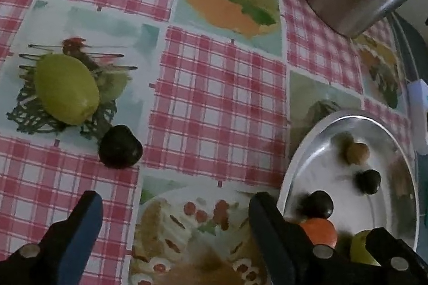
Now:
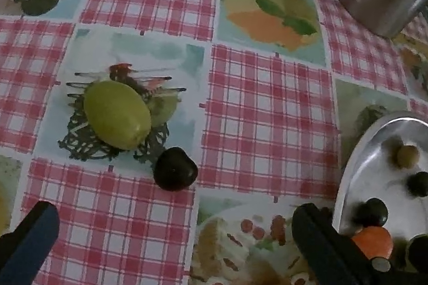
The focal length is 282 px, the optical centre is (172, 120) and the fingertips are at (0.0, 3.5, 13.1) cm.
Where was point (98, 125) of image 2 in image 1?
[47, 99]
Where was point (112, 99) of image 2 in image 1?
[63, 74]
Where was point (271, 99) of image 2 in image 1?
[223, 84]
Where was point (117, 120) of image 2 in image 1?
[66, 95]
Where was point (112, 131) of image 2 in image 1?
[60, 106]
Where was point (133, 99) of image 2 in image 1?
[83, 75]
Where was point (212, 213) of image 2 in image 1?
[156, 193]
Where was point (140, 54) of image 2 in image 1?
[95, 30]
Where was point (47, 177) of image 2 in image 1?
out of view
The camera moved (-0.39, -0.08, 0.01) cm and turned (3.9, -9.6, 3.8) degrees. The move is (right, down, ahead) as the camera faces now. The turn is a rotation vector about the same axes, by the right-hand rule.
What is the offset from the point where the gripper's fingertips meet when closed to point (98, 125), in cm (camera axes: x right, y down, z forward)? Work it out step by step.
Same point in image 1: (47, 99)
Lens distortion: too large to triangulate
Depth by eye ≈ 17.3 cm
Right of the camera ≈ -4.7 cm
Down from the camera ≈ 0.3 cm
Offset = (right, down, depth) − fingertips = (-4.7, 0.3, 17.3) − (0.0, 3.5, 13.1) = (-4.7, -3.2, 4.2) cm
Would the fingertips close on that exact spot? no
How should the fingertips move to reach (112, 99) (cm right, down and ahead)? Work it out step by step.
Same point in image 1: (63, 74)
Lens distortion: small
With the camera's turn undone = (63, 74) rotated by (-3.9, 9.6, -3.8) degrees = (113, 101)
Parallax in y = 101 − 99 = 2 px, too small to triangulate
Depth by eye ≈ 17.4 cm
Right of the camera = (x − centre x) × depth ÷ focal length = (112 − 172) × 17.4 ÷ 282 = -3.7 cm
Down from the camera = (y − centre y) × depth ÷ focal length = (99 − 120) × 17.4 ÷ 282 = -1.3 cm
Offset = (right, down, depth) − fingertips = (-3.7, -1.3, 17.4) − (0.0, 3.5, 13.1) = (-3.7, -4.8, 4.3) cm
Would the fingertips close on that exact spot? no
